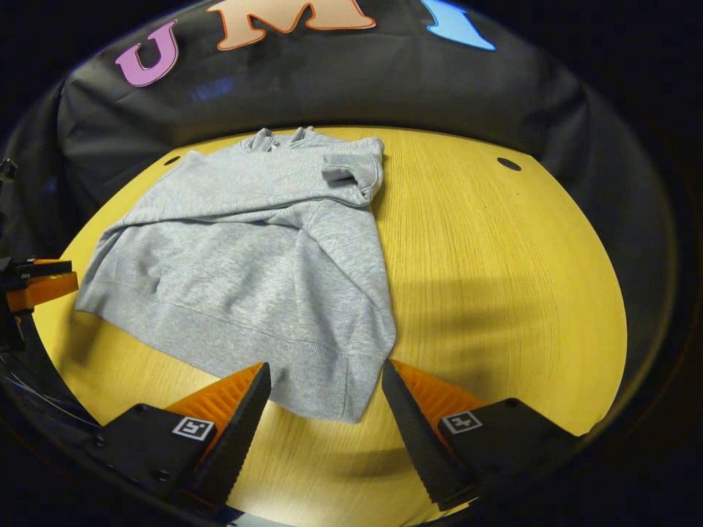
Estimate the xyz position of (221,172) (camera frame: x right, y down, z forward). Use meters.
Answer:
(-0.190, -0.159, 0.291)

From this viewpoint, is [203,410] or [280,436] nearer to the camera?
[203,410]

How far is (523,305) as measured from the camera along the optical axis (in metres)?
0.173

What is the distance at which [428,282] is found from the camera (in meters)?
0.191

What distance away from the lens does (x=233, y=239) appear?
21.5cm

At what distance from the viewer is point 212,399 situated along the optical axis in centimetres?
8.2

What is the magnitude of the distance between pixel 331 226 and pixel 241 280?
98mm

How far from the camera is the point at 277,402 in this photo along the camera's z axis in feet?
0.415

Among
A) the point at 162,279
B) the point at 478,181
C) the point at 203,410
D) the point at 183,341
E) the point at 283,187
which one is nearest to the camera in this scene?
the point at 203,410

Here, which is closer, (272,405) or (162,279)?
(272,405)

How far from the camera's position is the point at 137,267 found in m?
0.188

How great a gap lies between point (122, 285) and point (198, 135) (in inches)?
22.88

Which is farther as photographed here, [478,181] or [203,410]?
[478,181]

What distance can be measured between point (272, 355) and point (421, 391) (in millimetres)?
105

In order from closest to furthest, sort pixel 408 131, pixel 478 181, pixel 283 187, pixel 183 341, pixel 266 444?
1. pixel 266 444
2. pixel 183 341
3. pixel 283 187
4. pixel 478 181
5. pixel 408 131

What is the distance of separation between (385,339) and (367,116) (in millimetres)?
538

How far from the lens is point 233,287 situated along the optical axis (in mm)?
184

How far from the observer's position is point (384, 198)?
26.8cm

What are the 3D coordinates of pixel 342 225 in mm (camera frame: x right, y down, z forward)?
(-8, -40, 211)

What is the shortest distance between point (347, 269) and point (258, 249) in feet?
0.292

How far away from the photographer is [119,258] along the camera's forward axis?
19.3cm

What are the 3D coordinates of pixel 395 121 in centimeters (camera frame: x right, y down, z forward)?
(11.4, -37.7, 45.4)

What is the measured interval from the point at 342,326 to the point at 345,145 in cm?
30.4
